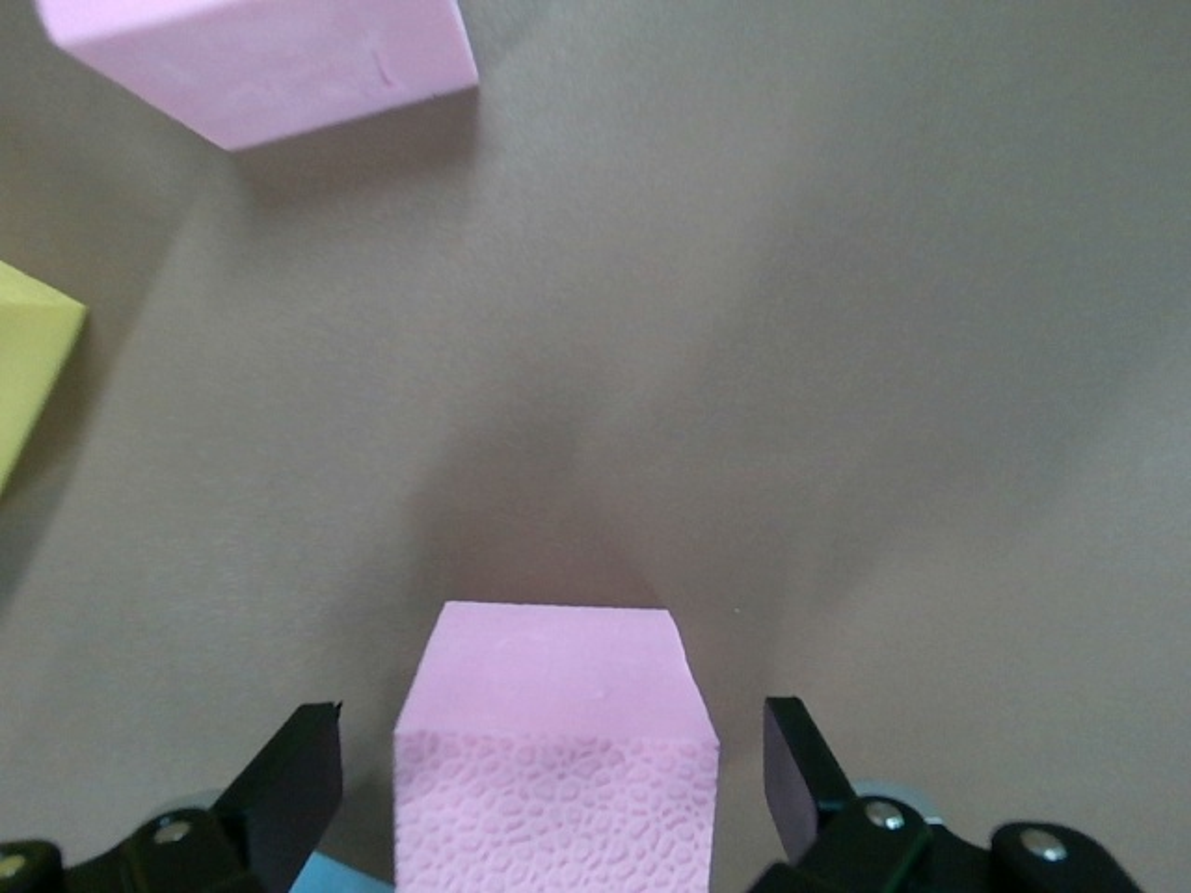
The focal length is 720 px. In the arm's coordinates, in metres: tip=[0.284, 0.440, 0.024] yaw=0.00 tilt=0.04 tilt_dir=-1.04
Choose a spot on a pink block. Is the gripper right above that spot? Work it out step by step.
Pink block: pixel (555, 745)
Spot straight below the gripper: (552, 711)
Gap right in the picture: about 0.002 m
Gap up in the picture: about 0.013 m, after correcting for the viewing angle (in raw pixels, the point is below the landing spot)
Picture right, in the arm's axes = (cos(yaw), sin(yaw)) = (cos(0.00), sin(0.00)) = (1.000, 0.000)
Picture up, in the arm's axes = (-sin(yaw), cos(yaw)) = (0.000, 1.000)
Move = gap right * picture right + gap up * picture up = 0.002 * (1.000, 0.000) + 0.013 * (0.000, 1.000) = (0.002, 0.013) m
Goal = tip + move = (0.284, 0.440) + (0.002, 0.013) = (0.286, 0.453) m
Distance to move = sqrt(0.002^2 + 0.013^2) = 0.013 m
Lined up (within 0.02 m)? 0.013 < 0.02, so yes
